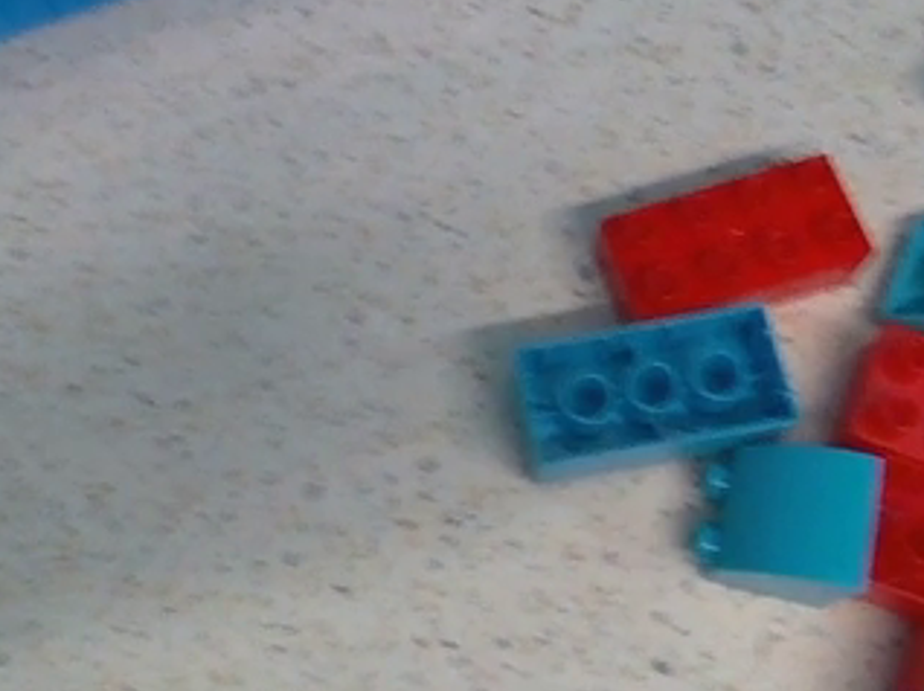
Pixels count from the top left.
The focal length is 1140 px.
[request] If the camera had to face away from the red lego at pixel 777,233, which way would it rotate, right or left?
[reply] left
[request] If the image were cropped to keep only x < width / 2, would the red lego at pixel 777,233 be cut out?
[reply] yes
